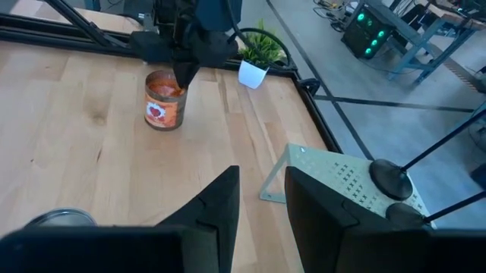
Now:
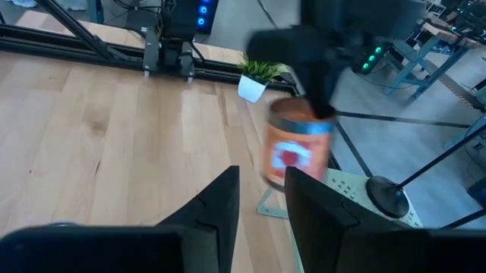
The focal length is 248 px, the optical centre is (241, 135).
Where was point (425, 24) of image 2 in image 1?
[430, 6]
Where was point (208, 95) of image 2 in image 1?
[208, 82]
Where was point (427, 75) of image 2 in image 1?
[432, 59]
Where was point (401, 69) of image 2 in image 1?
[404, 53]
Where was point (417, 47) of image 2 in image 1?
[421, 30]
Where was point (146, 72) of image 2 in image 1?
[145, 59]
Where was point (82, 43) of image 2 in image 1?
[79, 31]
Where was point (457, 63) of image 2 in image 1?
[462, 46]
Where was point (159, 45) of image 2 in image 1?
[157, 32]
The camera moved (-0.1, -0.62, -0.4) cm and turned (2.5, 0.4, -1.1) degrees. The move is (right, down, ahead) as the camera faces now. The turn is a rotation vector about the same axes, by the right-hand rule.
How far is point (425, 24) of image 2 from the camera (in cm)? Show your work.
Same point in image 1: (430, 6)
Lens distortion: small
With the camera's turn undone = (430, 6) rotated by (-2.5, -0.4, 1.1) degrees = (426, 24)
Shift in x = 426 − 425 = 1 px, too small to triangulate
Estimated depth ≈ 269.9 cm
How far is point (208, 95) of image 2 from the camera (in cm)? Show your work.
Same point in image 1: (208, 82)
Lens distortion: small
With the camera's turn undone = (208, 82) rotated by (-2.5, -0.4, 1.1) degrees = (207, 93)
Shift in y = 93 − 95 = -2 px, too small to triangulate
Estimated depth ≈ 62.6 cm
